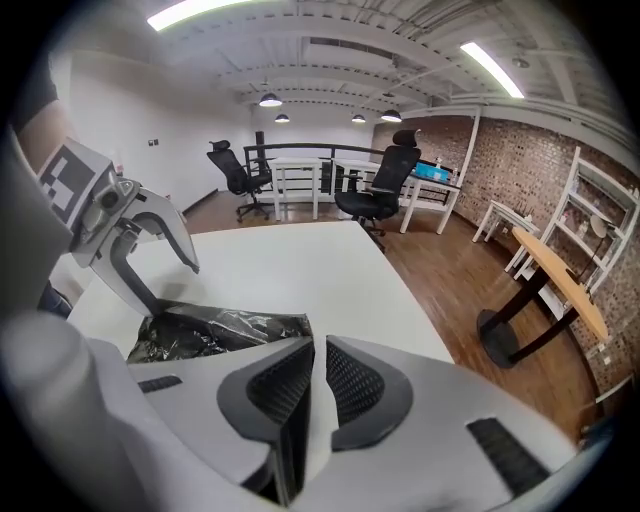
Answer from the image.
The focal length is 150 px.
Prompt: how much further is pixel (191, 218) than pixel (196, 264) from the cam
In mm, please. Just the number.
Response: 1882

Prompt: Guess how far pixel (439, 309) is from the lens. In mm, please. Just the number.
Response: 987

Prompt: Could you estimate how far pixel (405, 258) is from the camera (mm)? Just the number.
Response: 1471

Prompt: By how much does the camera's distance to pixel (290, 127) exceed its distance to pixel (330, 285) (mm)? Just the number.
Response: 4258

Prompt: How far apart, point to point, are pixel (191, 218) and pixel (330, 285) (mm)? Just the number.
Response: 2963

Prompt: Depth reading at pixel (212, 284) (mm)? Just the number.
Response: 167

